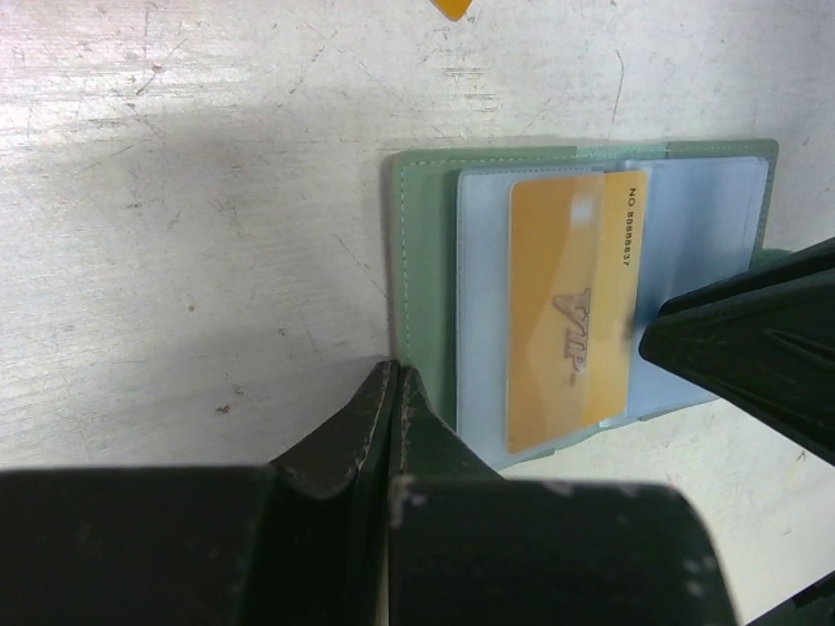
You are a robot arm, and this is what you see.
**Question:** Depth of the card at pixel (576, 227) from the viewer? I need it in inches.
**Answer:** The estimated depth of the card at pixel (576, 227) from the camera is 6.2 in.

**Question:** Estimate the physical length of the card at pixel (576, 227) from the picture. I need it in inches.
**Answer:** The estimate for the length of the card at pixel (576, 227) is 3.4 in.

